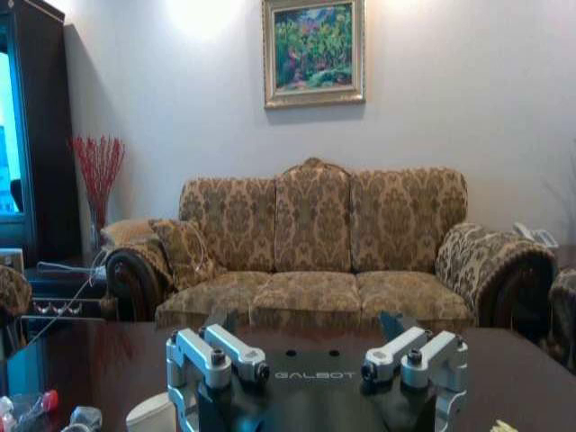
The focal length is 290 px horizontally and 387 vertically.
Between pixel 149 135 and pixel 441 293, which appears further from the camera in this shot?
pixel 149 135

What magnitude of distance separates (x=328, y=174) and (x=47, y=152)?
88.95 inches

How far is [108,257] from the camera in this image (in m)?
1.586

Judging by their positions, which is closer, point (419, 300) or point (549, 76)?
point (419, 300)

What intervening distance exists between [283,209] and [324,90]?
2.562ft

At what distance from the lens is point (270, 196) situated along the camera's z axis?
2.099 m

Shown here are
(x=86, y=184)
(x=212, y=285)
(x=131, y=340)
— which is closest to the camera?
(x=131, y=340)

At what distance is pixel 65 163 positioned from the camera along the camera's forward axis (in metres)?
2.503

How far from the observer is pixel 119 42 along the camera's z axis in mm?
2468

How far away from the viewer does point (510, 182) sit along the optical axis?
208.4cm

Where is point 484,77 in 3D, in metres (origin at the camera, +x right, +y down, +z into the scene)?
(1.377, -0.753, 2.068)

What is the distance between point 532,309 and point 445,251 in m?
0.514

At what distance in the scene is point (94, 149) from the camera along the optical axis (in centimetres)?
243.7

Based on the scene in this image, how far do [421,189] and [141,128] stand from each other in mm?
2239

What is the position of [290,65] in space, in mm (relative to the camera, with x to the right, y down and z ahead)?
(-5, -892, 2260)

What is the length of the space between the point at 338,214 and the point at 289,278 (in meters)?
0.503

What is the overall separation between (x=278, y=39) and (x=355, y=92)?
66.1 centimetres

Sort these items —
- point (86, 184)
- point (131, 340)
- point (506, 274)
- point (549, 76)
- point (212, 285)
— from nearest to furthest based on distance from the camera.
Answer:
point (131, 340)
point (506, 274)
point (212, 285)
point (549, 76)
point (86, 184)

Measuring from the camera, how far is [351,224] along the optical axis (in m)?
1.976

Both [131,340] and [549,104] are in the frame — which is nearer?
[131,340]

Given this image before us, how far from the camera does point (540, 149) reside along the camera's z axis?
2045 millimetres

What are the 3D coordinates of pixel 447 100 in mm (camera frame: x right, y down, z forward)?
(1138, -647, 2115)

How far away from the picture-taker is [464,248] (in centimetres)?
154.2
